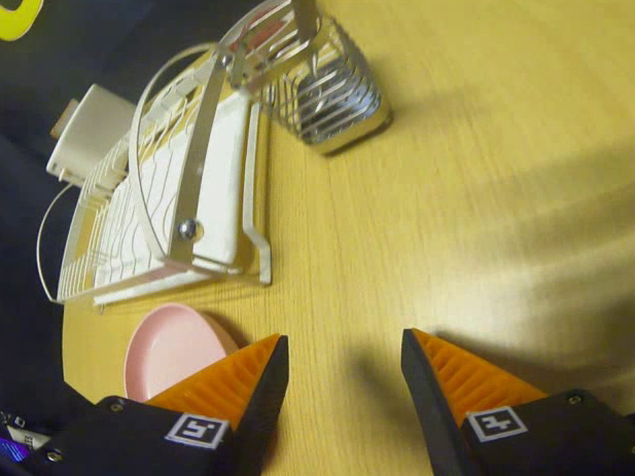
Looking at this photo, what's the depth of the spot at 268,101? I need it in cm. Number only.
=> 20.4
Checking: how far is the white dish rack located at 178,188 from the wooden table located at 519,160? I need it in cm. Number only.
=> 20.9
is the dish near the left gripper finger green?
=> no, it's pink
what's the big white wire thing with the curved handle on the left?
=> a dish rack
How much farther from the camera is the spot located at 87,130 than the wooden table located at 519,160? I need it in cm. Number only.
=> 36.7
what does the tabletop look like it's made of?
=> It looks like light wood or a wood-grain laminate.
